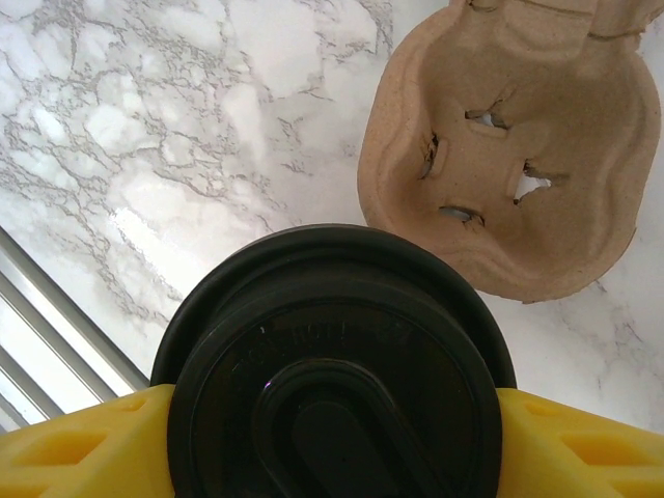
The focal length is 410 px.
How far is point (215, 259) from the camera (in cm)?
21.8
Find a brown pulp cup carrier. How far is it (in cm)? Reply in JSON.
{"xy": [501, 93], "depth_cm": 17.4}
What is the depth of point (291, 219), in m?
0.21
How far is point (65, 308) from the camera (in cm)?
22.4
